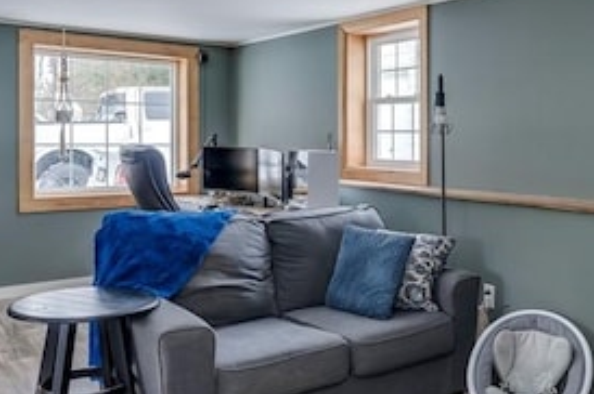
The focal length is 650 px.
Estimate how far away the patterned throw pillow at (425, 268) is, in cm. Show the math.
Opposite edges: (433, 234), (414, 312)
Physical size ~ 40.6 cm
Size in the image = sqrt((433 - 414)**2 + (312 - 234)**2) = 80 px
Distance = focal length * physical size / size in the image = 650 * 40.6 / 80 = 329.9 cm
